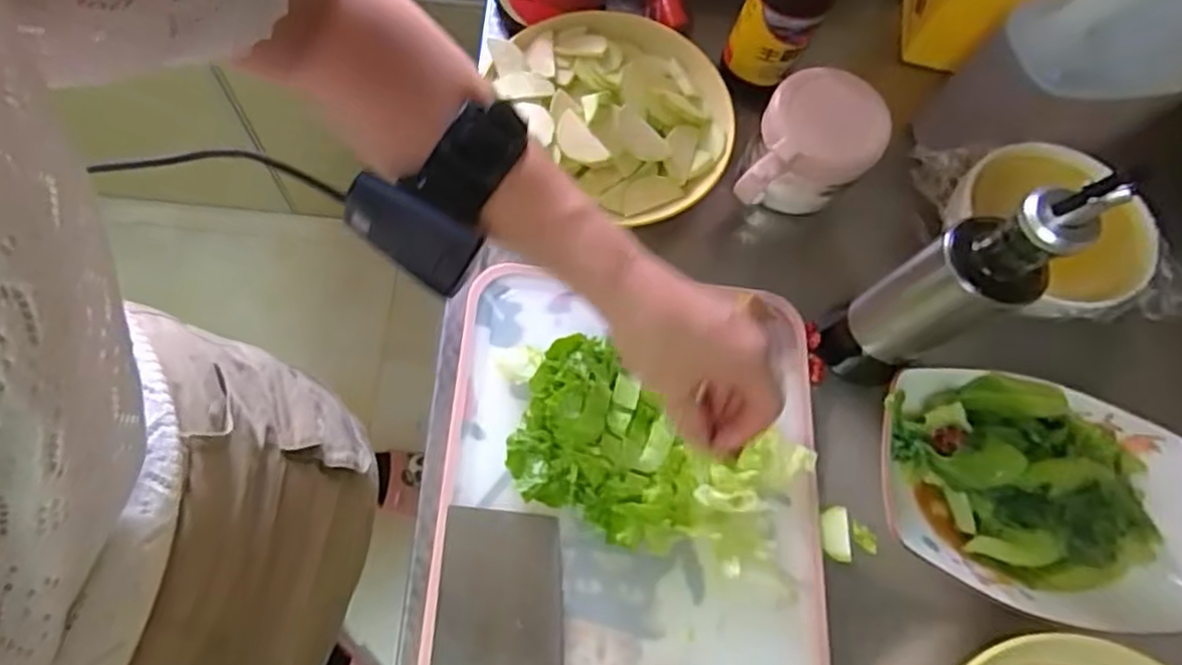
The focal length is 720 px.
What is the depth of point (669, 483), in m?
0.45
